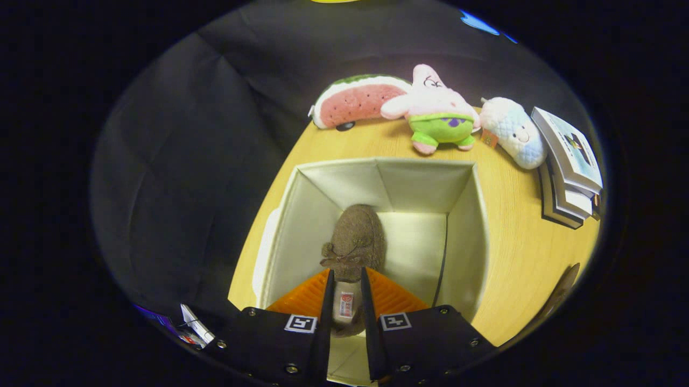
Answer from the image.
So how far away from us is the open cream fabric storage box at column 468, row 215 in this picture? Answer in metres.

0.151

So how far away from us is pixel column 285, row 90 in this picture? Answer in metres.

0.561

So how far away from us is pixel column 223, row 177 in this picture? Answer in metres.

0.626

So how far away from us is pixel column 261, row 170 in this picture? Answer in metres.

0.807

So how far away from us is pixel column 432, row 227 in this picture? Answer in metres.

0.268

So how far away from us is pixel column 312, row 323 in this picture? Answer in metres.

0.062

